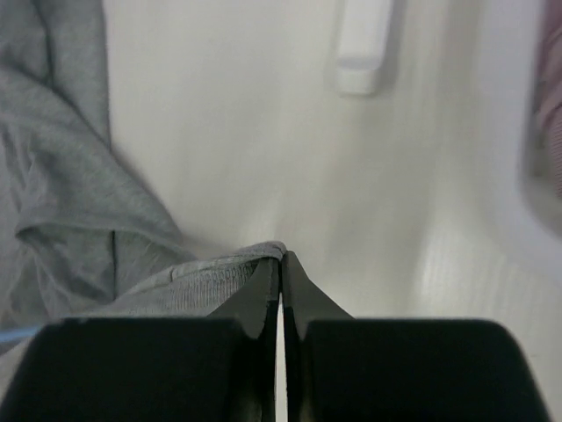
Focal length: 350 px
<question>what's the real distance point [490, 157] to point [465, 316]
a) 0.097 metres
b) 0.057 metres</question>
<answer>a</answer>
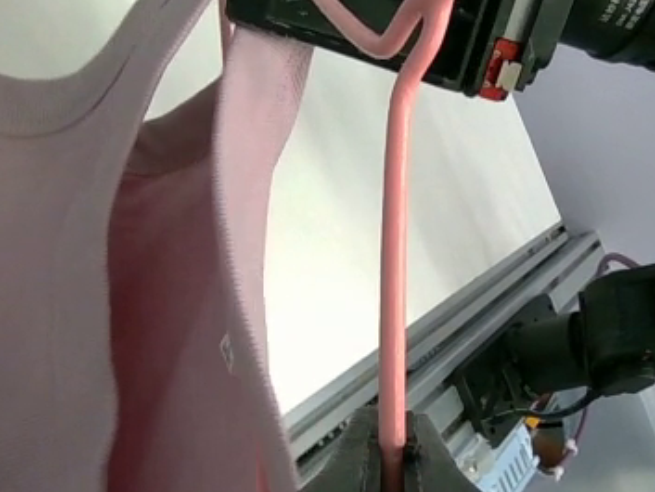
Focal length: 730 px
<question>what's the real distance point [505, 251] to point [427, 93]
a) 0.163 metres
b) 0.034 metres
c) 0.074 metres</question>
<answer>a</answer>
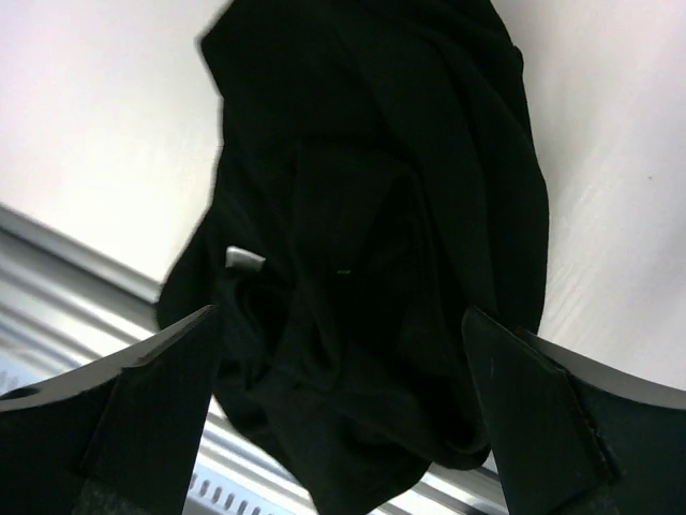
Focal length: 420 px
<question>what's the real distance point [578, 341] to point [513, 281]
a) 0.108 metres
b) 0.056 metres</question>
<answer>b</answer>
